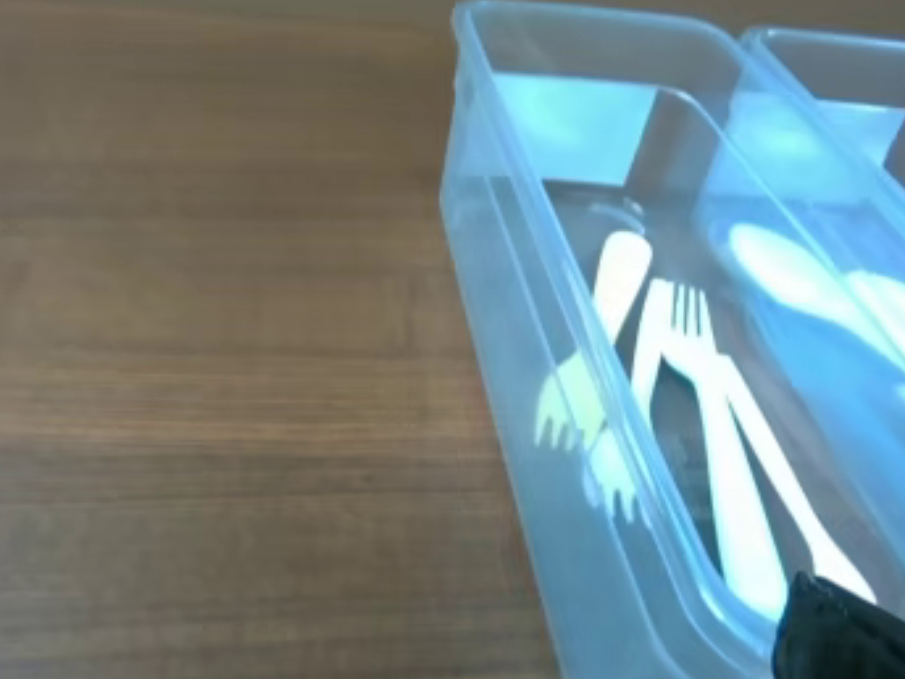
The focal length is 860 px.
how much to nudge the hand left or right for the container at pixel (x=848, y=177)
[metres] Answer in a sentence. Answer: I'd say 0.176m to the right.
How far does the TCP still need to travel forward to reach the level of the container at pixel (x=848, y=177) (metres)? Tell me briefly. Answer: Roughly 0.234m.
